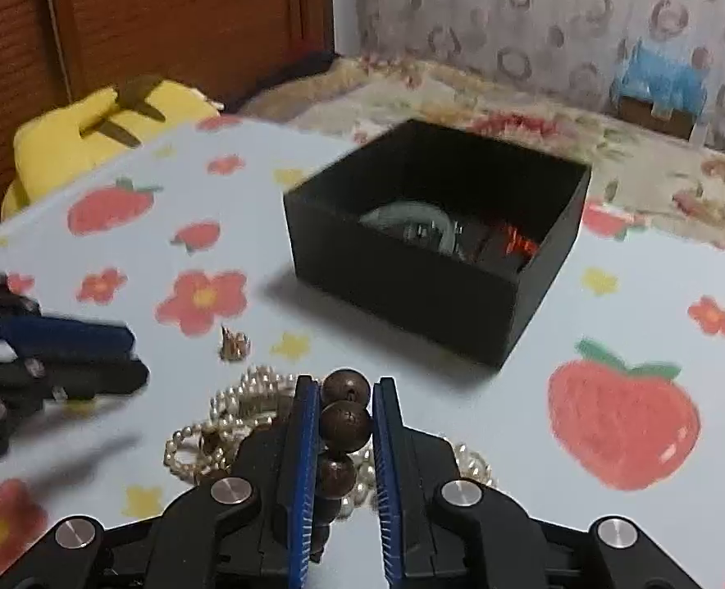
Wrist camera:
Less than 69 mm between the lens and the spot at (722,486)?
No
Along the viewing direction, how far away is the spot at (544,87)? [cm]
Roughly 190.6 cm
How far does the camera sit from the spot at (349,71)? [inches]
Roughly 51.5 in
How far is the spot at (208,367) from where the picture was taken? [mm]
Roughly 239 mm
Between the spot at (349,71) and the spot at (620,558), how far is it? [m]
Roughly 1.412 m
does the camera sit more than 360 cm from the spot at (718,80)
No
